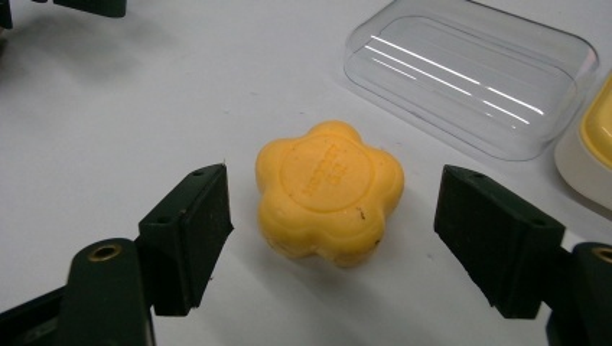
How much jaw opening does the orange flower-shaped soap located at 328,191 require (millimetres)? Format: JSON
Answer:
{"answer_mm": 56}
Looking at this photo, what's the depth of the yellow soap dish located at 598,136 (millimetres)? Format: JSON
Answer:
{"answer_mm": 130}
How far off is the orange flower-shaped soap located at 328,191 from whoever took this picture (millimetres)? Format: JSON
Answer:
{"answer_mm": 123}
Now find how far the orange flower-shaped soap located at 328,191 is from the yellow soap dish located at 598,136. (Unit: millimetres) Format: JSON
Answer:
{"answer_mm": 116}
